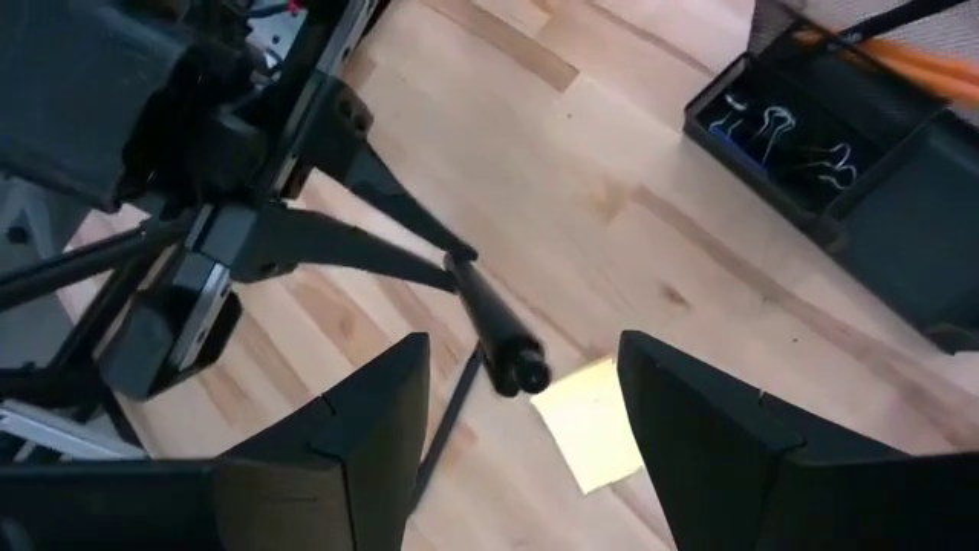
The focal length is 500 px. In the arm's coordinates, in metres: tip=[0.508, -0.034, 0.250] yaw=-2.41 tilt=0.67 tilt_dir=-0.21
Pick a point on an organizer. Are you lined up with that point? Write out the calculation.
Organizer: pixel (851, 147)
Going straight down, the gripper lands at: (536, 356)
Error right in the image ≈ 0.117 m
Error up in the image ≈ 0.122 m
Image right, in the arm's axes = (cos(yaw), sin(yaw)) = (cos(-2.41), sin(-2.41)) = (-0.744, -0.668)
Image up, in the arm's axes = (-sin(yaw), cos(yaw)) = (0.668, -0.744)
Move = error right × image right + error up × image up = 0.117 × (-0.744, -0.668) + 0.122 × (0.668, -0.744) = (-0.006, -0.169) m
Goal = tip + move = (0.508, -0.034) + (-0.006, -0.169) = (0.502, -0.203) m
Distance to move = √((-0.006)² + (-0.169)²) = 0.169 m
Lined up (within 0.02 m)? 0.169 ≥ 0.02, so no
